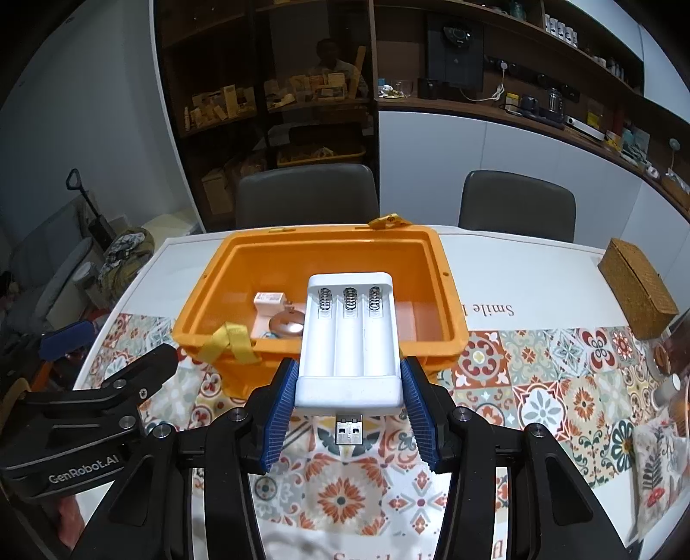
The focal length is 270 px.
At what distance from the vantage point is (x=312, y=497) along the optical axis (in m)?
0.24

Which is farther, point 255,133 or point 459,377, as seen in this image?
point 255,133

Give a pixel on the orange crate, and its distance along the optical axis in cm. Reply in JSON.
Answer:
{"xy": [449, 310], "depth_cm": 24.2}

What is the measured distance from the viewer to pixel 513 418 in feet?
0.94

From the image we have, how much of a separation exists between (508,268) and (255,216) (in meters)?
0.64

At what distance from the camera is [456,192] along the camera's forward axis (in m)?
0.92

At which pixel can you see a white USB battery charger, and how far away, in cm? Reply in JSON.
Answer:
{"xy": [349, 340], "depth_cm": 12.6}

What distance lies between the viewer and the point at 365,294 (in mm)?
142

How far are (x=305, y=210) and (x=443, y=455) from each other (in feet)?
2.21

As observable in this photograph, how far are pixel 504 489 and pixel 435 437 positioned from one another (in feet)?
0.99

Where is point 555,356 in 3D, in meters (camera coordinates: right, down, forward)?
(0.344, 0.099, 0.338)

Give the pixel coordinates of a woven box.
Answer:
[638,297]

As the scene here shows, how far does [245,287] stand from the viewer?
387 millimetres

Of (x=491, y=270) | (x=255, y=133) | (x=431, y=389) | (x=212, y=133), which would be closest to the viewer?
(x=431, y=389)

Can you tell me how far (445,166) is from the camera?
2.779ft

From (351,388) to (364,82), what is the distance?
1.04m

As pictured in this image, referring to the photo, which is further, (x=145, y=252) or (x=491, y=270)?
(x=145, y=252)

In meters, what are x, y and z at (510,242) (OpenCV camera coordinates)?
(0.392, -0.133, 0.552)

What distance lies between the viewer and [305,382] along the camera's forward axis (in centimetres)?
10.9

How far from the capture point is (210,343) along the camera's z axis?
0.22m
